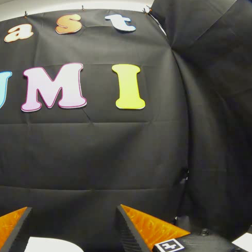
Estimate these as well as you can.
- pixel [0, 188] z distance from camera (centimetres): 62.9
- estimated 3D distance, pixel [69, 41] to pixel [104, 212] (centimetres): 119.7
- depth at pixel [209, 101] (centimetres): 83.4
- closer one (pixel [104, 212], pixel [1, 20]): pixel [104, 212]
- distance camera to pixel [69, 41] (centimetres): 97.6
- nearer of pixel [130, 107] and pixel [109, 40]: pixel [130, 107]
